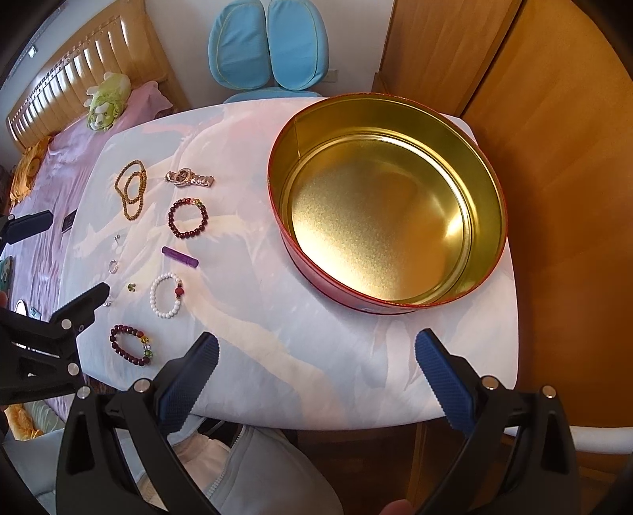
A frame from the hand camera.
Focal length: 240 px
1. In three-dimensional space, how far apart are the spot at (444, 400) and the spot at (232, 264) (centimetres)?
25.4
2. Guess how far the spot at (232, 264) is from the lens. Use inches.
10.8
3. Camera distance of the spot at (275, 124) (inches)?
13.3
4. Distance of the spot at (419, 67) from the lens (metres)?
0.547
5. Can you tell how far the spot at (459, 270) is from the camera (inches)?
10.5
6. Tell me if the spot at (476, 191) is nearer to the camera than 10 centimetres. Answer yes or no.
No
